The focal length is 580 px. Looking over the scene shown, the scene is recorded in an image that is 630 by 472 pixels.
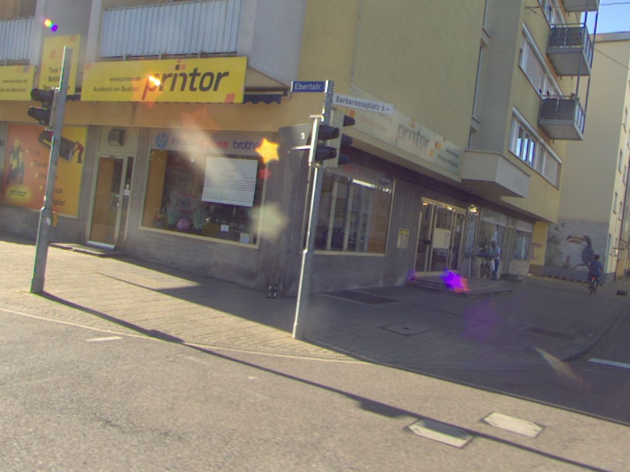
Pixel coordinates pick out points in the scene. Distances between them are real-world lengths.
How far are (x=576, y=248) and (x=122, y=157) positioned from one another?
32.0m

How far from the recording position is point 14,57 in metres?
13.4

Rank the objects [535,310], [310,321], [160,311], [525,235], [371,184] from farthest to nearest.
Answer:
1. [525,235]
2. [535,310]
3. [371,184]
4. [310,321]
5. [160,311]

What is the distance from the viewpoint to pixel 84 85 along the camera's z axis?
1184 cm

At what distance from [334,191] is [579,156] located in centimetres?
2953

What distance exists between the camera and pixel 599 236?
36.5m

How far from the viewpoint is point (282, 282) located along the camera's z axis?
1130 centimetres

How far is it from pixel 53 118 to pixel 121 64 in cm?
313

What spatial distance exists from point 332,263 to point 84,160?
666 cm

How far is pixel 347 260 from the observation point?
13.6m

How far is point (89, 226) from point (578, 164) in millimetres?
32739

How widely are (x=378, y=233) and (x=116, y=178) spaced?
7569 millimetres

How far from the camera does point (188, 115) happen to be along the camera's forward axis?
12364mm

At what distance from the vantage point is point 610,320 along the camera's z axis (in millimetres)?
16529

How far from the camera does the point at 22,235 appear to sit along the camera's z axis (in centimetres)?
1555

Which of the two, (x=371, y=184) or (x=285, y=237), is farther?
(x=371, y=184)

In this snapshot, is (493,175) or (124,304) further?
(493,175)

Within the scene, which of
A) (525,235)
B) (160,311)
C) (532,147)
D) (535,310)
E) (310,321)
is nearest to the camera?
(160,311)

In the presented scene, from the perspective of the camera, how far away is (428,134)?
1393 cm

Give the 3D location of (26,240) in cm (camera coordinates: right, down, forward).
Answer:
(-714, 12, 1463)

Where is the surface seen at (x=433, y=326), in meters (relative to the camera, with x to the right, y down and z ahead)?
(2.19, 1.60, 10.63)

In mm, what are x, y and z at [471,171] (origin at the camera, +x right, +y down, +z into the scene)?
(4520, -1784, 16534)

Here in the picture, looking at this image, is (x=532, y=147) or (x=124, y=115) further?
(x=532, y=147)
